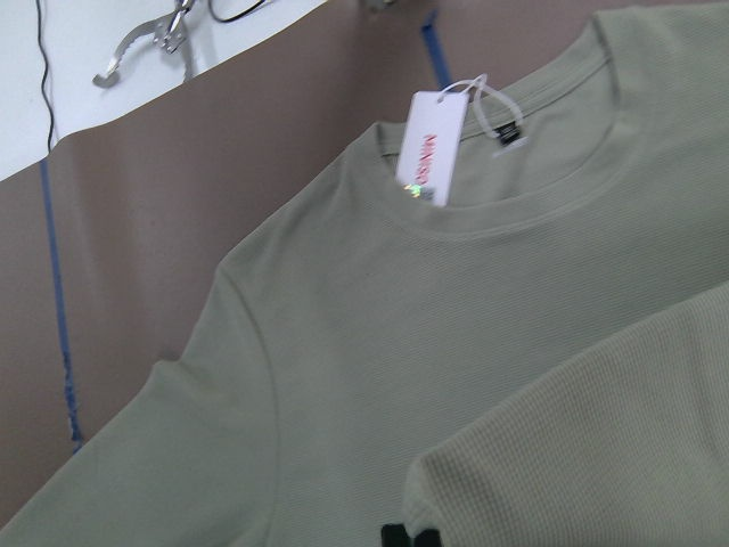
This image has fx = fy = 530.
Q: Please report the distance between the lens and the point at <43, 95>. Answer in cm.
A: Around 69.8 cm.
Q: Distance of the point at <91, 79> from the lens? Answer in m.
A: About 0.668 m from the camera.
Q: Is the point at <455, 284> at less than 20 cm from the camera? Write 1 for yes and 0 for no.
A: 0
